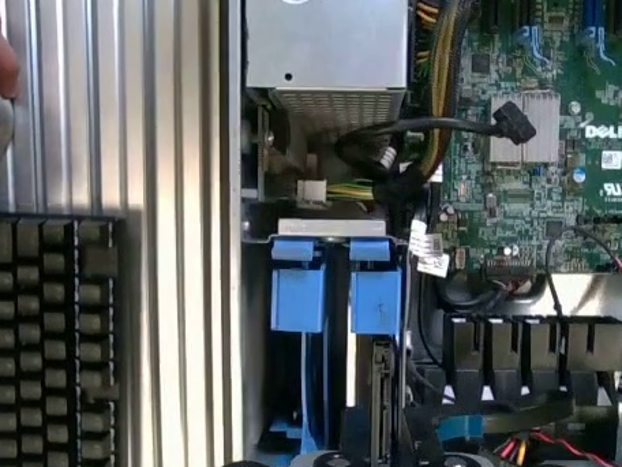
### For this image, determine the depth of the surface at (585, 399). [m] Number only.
0.270

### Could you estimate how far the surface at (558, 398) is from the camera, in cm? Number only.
21.1

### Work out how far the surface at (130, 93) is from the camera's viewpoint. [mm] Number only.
391

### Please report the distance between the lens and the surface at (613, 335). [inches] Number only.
10.7

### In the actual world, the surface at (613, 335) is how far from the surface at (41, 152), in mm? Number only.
393

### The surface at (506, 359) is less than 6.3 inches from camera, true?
No

